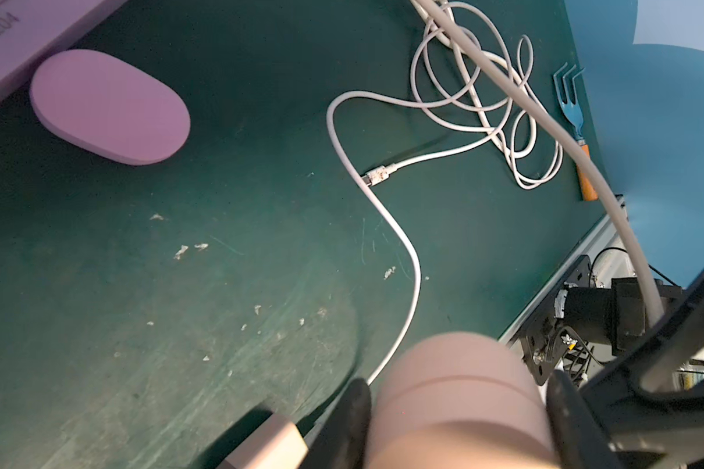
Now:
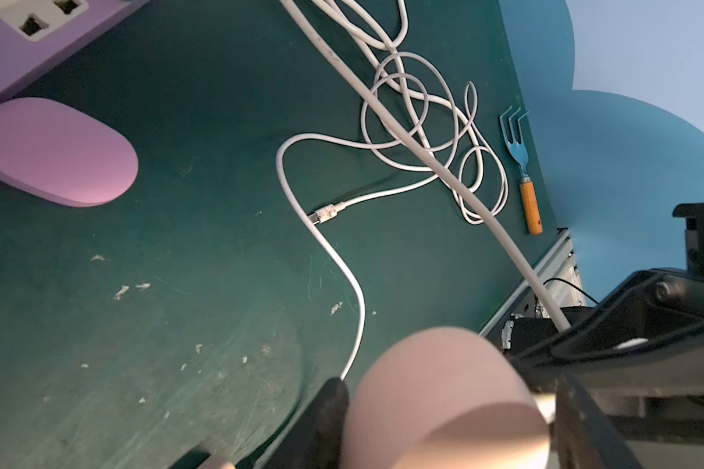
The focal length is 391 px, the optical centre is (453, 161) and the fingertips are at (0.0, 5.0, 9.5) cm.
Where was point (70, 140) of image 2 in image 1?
[122, 96]
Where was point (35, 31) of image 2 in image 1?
out of view
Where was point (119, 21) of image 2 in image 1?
out of view
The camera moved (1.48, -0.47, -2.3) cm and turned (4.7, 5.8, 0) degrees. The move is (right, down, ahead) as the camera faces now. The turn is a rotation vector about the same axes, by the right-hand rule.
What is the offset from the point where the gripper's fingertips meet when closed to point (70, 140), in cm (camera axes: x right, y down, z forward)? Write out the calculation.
Same point in image 1: (122, 96)
Lens distortion: small
Without the rotation = (122, 96) rotated by (-4.7, -5.8, 0) degrees = (52, 124)
Parallax in x = 52 − 70 = -18 px
Pixels from centre = 52 − 453 = -401 px
Depth = (focal length × move right − pixels from centre × move ahead) ÷ parallax = (391 × 1.48 − (-401) × (-2.3)) ÷ (-18) = (578.68 − 922.3) ÷ (-18) = -343.62 ÷ (-18) = 19.1 cm
Right of the camera = (x − centre x) × depth ÷ focal length = (70 − 453) × 19.1 ÷ 391 = -18.7 cm
Down from the camera = (y − centre y) × depth ÷ focal length = (140 − 161) × 19.1 ÷ 391 = -1.0 cm
From the fingertips = (right, down, depth) − fingertips = (-18.7, -1.0, 19.1) − (0.0, 5.0, 9.5) = (-18.7, -6.0, 9.6) cm
Between the fingers? no
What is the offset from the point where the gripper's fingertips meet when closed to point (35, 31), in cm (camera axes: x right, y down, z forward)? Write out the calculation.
Same point in image 1: out of view, so can't triangulate
Depth by eye ≈ 18.9 cm
Right of the camera ≈ -20.2 cm
Down from the camera ≈ -6.0 cm
From the fingertips = (right, down, depth) − fingertips = (-20.2, -6.0, 18.9) − (0.0, 5.0, 9.5) = (-20.2, -11.0, 9.4) cm
Between the fingers? no
